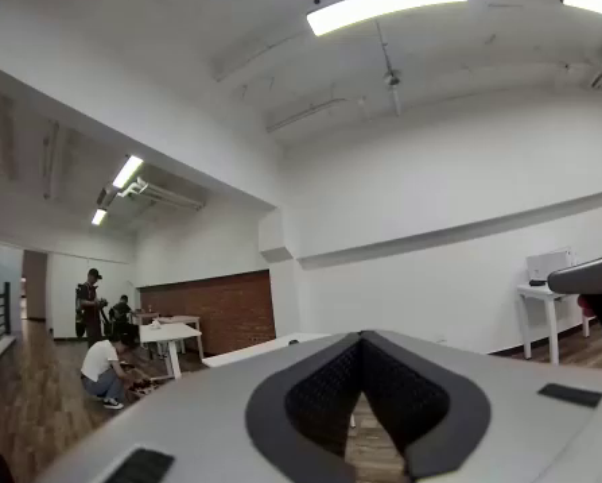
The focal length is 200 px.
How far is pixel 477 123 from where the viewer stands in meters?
1.526

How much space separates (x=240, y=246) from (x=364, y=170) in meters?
2.045

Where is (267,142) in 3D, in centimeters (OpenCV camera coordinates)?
(-45.2, -122.5, 242.2)

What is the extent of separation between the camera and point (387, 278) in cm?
203.8

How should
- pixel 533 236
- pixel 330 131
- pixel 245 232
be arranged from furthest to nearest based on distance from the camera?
pixel 245 232 → pixel 330 131 → pixel 533 236

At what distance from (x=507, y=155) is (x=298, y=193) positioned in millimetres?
2488

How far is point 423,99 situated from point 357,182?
1322mm

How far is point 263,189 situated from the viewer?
2285 mm

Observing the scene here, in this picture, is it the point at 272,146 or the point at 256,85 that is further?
the point at 272,146

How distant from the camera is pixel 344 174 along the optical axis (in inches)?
89.84

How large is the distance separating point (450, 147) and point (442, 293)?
5.201ft

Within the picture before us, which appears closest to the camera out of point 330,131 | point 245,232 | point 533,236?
point 533,236

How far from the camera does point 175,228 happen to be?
4.146 meters

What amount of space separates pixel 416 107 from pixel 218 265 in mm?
3594

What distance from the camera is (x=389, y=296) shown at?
199.4 cm

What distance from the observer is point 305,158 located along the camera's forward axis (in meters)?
2.604

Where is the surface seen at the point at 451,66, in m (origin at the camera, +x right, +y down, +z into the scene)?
(1.445, -1.836, 1.309)

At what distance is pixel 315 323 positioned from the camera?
238.6cm

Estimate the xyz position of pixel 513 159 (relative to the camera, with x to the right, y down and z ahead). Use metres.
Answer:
(2.159, -0.873, 1.302)

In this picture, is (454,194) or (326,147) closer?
(454,194)

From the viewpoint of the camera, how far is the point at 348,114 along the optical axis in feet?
7.092

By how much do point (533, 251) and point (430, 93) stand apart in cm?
212.3

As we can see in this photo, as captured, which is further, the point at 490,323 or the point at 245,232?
the point at 245,232
